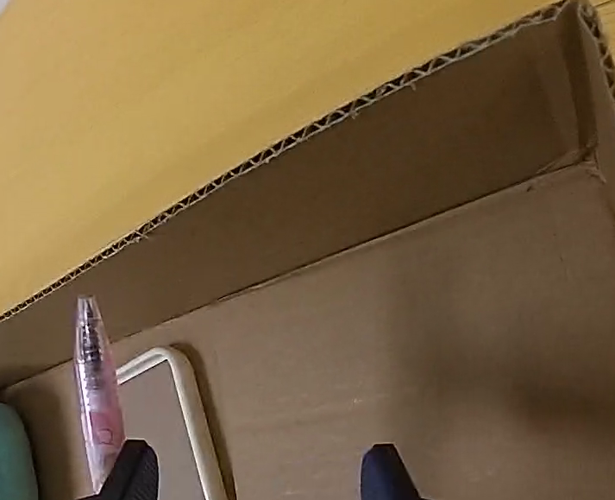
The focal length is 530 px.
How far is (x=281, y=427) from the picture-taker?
19.1 cm

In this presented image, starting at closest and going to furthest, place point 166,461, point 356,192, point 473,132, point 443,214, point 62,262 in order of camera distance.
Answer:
point 473,132 → point 356,192 → point 443,214 → point 166,461 → point 62,262

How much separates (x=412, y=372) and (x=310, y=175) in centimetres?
7.7

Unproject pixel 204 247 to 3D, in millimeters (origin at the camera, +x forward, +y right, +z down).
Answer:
(163, -32, -1)

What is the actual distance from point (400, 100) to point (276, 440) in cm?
13.7

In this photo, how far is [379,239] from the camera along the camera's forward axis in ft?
0.603

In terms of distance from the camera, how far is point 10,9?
0.482 m

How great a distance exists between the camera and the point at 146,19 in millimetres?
310

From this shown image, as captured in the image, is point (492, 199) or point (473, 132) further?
point (492, 199)

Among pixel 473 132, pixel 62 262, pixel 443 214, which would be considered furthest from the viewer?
pixel 62 262

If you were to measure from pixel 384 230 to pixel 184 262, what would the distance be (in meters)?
0.068

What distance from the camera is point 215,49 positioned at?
0.868 ft

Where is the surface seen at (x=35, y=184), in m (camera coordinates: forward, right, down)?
(0.351, -0.198, -0.053)

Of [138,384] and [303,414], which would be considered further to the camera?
[138,384]

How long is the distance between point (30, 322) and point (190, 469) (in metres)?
0.094

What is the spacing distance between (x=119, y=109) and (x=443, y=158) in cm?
23.5

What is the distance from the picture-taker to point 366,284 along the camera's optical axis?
0.184 meters

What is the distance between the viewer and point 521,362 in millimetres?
150

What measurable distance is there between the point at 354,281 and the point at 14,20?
1.650 feet

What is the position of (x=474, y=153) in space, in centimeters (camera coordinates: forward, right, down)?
(13.6, 4.5, -2.7)

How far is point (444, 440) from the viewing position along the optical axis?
0.519ft

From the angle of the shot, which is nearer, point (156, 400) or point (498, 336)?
point (498, 336)

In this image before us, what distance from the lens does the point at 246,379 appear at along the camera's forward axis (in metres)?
0.204
